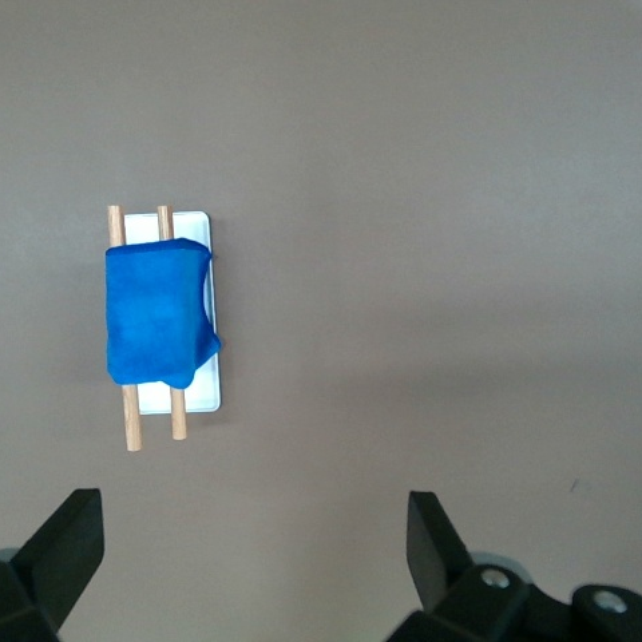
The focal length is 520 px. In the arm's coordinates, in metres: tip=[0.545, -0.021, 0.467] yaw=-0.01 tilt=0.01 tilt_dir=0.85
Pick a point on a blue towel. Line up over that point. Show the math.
Blue towel: at (163, 337)
Going straight down, the gripper lands at: (277, 347)
Error right in the picture ~ -0.108 m
Error up in the picture ~ 0.026 m
Picture right, in the arm's axes = (cos(yaw), sin(yaw)) = (cos(-0.01), sin(-0.01)) = (1.000, -0.010)
Picture up, in the arm's axes = (-sin(yaw), cos(yaw)) = (0.010, 1.000)
Move = error right * picture right + error up * picture up = -0.108 * (1.000, -0.010) + 0.026 * (0.010, 1.000) = (-0.108, 0.027) m
Target = tip + move = (0.545, -0.021) + (-0.108, 0.027) = (0.437, 0.006) m
Length of the move = sqrt((-0.108)**2 + 0.027**2) = 0.111 m
Lined up to begin with (within 0.02 m)? 0.111 >= 0.02, so no
